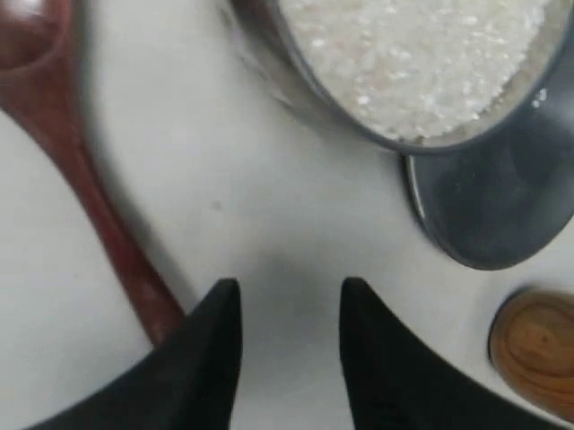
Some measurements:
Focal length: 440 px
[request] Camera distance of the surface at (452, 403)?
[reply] 6.4 centimetres.
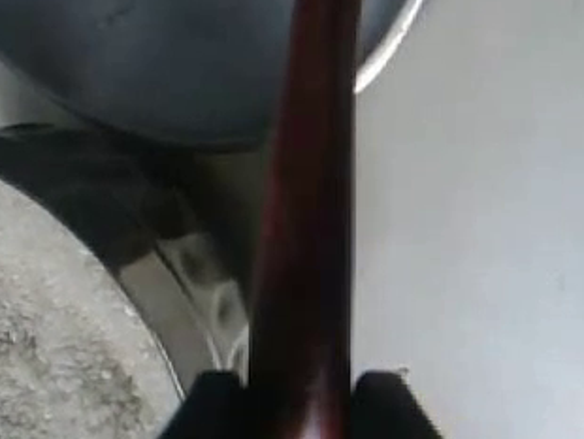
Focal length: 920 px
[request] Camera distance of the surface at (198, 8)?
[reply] 26.4 centimetres.
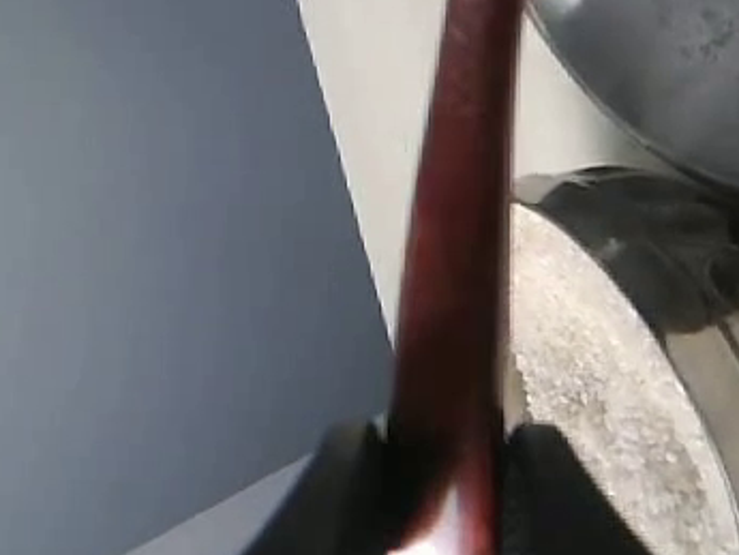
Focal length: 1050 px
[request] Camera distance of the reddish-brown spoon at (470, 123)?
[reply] 11.1 centimetres.
